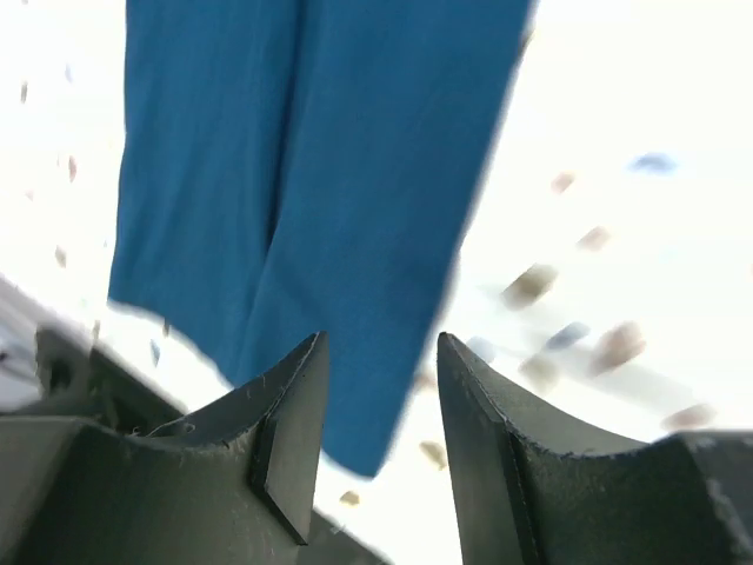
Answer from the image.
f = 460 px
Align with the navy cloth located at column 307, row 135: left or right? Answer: left
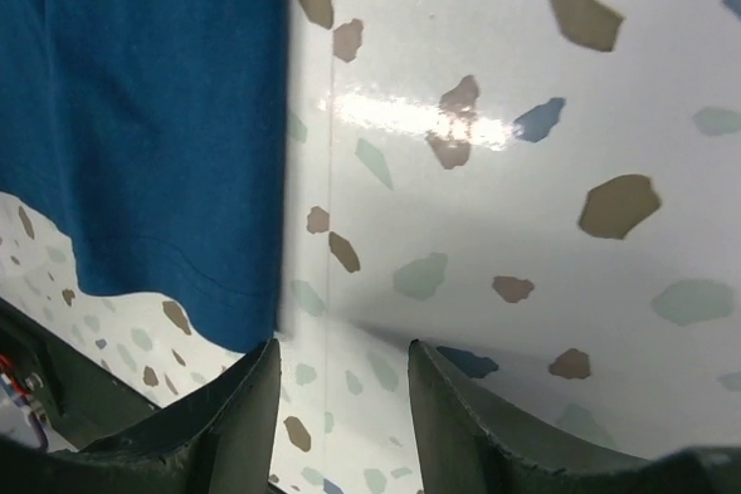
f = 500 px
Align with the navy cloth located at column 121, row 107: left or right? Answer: left
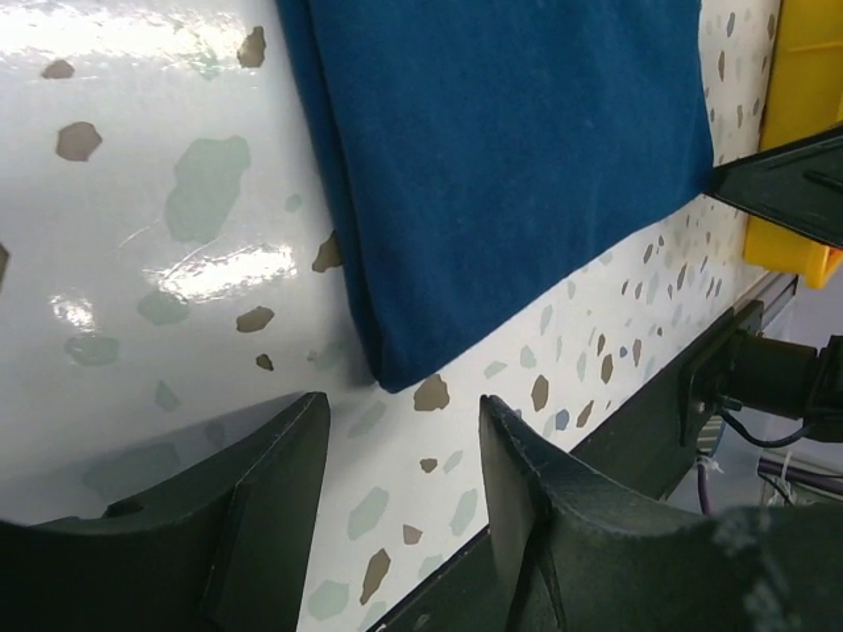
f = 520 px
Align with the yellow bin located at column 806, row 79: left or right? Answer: right
